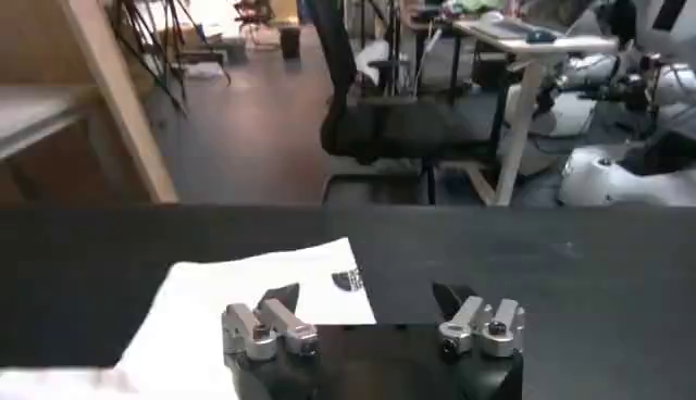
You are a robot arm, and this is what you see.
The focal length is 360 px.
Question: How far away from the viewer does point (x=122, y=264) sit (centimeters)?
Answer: 37.0 centimeters or so.

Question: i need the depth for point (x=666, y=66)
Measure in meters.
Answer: Approximately 1.007 meters.

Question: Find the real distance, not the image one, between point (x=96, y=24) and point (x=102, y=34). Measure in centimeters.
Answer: I'd say 3.6 centimeters.

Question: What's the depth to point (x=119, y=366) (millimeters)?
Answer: Around 270 millimeters.

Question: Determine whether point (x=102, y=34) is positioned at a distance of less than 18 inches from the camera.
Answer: No.

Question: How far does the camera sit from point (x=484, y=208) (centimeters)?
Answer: 42.7 centimeters or so.

